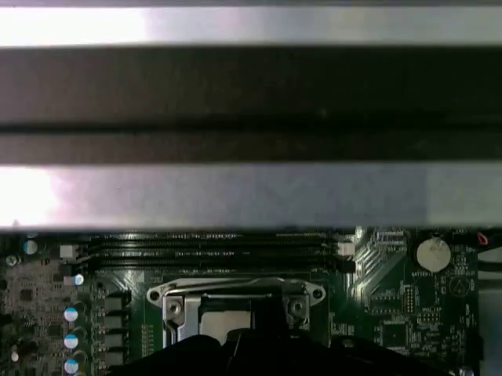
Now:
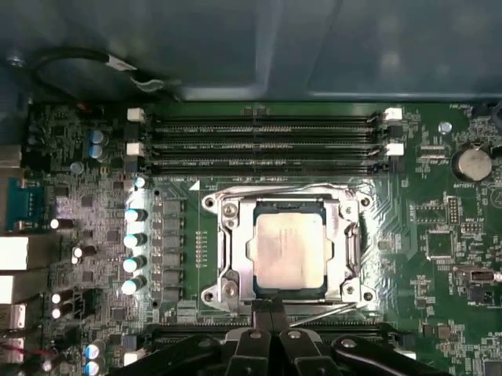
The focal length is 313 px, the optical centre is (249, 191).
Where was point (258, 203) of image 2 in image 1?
[204, 299]
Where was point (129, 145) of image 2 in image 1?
[61, 246]
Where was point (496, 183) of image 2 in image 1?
[456, 271]
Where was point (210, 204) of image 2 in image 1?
[155, 297]
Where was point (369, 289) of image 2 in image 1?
out of view
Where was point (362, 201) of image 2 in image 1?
[314, 293]
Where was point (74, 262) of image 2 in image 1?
[15, 359]
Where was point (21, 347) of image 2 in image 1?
out of view
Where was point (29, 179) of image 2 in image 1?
out of view
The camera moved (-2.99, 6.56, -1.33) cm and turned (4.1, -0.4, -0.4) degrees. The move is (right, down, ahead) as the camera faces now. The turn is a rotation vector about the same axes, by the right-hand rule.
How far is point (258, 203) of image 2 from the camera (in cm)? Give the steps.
Same point in image 1: (204, 299)
Lens distortion: small
With the camera's turn undone = (204, 299) rotated by (-4.1, 0.4, 0.4) degrees = (204, 324)
Parallax in y = 324 - 203 = 121 px
Pixels from centre = 324 - 191 = 133 px
Depth = (focal length * move down - pixels from centre * move ahead) / parallax = (313 * 6.56 - 133 * (-1.33)) / 121 = (2053.28 - (-176.89)) / 121 = 2230.17 / 121 = 18.4 cm
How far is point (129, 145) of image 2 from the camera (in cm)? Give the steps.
Same point in image 1: (61, 246)
Lens distortion: small
With the camera's turn undone = (61, 246) rotated by (-4.1, 0.4, 0.4) degrees = (61, 268)
Parallax in y = 268 - 145 = 123 px
Pixels from centre = 268 - 191 = 77 px
Depth = (focal length * move down - pixels from centre * move ahead) / parallax = (313 * 6.56 - 77 * (-1.33)) / 123 = (2053.28 - (-102.41)) / 123 = 2155.69 / 123 = 17.5 cm
